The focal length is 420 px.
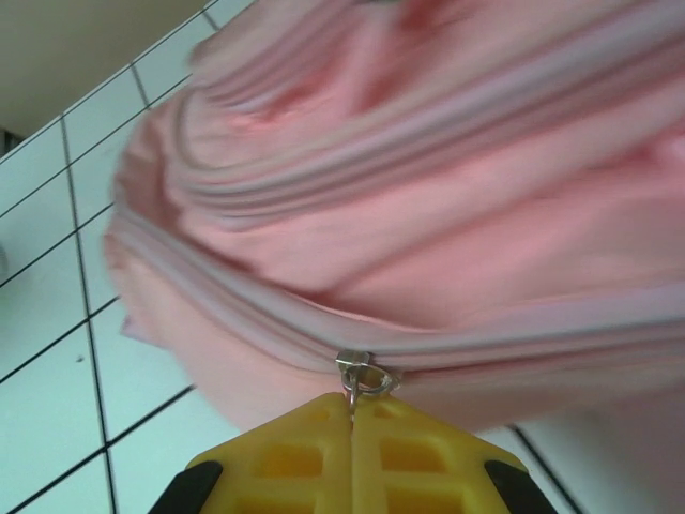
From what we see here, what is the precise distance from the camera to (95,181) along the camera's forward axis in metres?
0.39

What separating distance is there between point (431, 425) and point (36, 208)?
1.516 feet

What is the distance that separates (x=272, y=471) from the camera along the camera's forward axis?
0.07m

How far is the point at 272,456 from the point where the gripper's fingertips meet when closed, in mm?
26

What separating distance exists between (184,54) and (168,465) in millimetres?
395

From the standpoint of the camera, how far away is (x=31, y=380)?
11.72 inches

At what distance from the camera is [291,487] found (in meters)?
0.06

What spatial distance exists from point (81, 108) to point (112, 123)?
79 millimetres

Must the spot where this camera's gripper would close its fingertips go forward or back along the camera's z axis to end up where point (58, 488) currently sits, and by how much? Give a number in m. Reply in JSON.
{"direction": "forward", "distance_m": 0.153}

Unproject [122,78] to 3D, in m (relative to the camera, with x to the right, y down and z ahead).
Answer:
(-0.244, -0.203, 0.466)

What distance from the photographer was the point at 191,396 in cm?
24.2

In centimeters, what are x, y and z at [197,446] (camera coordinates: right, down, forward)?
(-7.8, 9.9, 22.6)

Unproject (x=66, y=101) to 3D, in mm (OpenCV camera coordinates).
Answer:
(-352, -205, 535)

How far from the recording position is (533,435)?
171 millimetres

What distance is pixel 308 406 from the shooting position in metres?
0.08

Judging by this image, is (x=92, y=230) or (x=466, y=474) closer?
(x=466, y=474)

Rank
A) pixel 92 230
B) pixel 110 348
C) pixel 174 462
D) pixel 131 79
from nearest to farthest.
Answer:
1. pixel 174 462
2. pixel 110 348
3. pixel 92 230
4. pixel 131 79

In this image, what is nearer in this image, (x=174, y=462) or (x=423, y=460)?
(x=423, y=460)

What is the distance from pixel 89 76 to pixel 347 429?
1.999 feet

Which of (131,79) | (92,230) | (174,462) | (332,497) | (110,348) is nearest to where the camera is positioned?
(332,497)

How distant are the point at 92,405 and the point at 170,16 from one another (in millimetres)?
443

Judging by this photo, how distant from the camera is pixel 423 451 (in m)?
0.07

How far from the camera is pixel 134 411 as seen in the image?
9.91 inches

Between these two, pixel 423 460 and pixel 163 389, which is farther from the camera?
pixel 163 389

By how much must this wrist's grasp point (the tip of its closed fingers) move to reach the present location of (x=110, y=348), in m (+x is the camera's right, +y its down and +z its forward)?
(-0.158, 0.024, 0.190)

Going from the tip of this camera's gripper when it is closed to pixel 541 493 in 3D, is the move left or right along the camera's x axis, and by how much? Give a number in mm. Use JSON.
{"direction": "right", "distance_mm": 24}

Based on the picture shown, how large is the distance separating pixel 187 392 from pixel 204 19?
1.326 feet
